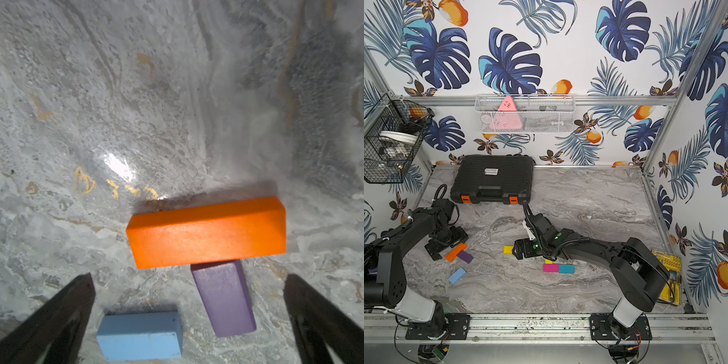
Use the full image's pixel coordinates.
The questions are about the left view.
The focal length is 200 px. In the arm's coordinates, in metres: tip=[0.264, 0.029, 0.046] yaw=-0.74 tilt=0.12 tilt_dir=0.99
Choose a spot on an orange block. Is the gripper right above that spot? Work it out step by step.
Orange block: at (205, 232)
Where the gripper would land: (189, 247)
Gap right in the picture ≈ 0.010 m
Gap up in the picture ≈ 0.010 m
Picture right, in the arm's axes = (cos(yaw), sin(yaw)) = (cos(-0.74), sin(-0.74)) = (0.738, -0.674)
Picture up, in the arm's axes = (-sin(yaw), cos(yaw)) = (0.674, 0.738)
Move = gap right · picture right + gap up · picture up = 0.010 · (0.738, -0.674) + 0.010 · (0.674, 0.738) = (0.014, 0.001) m
Goal = tip + move = (0.264, 0.029) + (0.014, 0.001) = (0.278, 0.030) m
Length of the move = √(0.014² + 0.001²) = 0.014 m
Lined up (within 0.02 m)? 0.014 < 0.02, so yes
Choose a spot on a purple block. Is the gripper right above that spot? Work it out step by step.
Purple block: at (223, 299)
Where the gripper would land: (189, 247)
Gap right in the picture ≈ 0.022 m
Gap up in the picture ≈ -0.039 m
Picture right, in the arm's axes = (cos(yaw), sin(yaw)) = (cos(-0.74), sin(-0.74)) = (0.738, -0.674)
Picture up, in the arm's axes = (-sin(yaw), cos(yaw)) = (0.674, 0.738)
Move = gap right · picture right + gap up · picture up = 0.022 · (0.738, -0.674) + (-0.039) · (0.674, 0.738) = (-0.010, -0.044) m
Goal = tip + move = (0.264, 0.029) + (-0.010, -0.044) = (0.254, -0.015) m
Length of the move = √((-0.010)² + (-0.044)²) = 0.045 m
Lined up (within 0.02 m)? 0.045 ≥ 0.02, so no
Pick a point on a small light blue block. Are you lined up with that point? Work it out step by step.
Small light blue block: at (139, 335)
Where the gripper would land: (189, 247)
Gap right in the picture ≈ -0.038 m
Gap up in the picture ≈ -0.079 m
Picture right, in the arm's axes = (cos(yaw), sin(yaw)) = (cos(-0.74), sin(-0.74)) = (0.738, -0.674)
Picture up, in the arm's axes = (-sin(yaw), cos(yaw)) = (0.674, 0.738)
Move = gap right · picture right + gap up · picture up = -0.038 · (0.738, -0.674) + (-0.079) · (0.674, 0.738) = (-0.081, -0.033) m
Goal = tip + move = (0.264, 0.029) + (-0.081, -0.033) = (0.183, -0.004) m
Length of the move = √((-0.081)² + (-0.033)²) = 0.087 m
Lined up (within 0.02 m)? 0.087 ≥ 0.02, so no
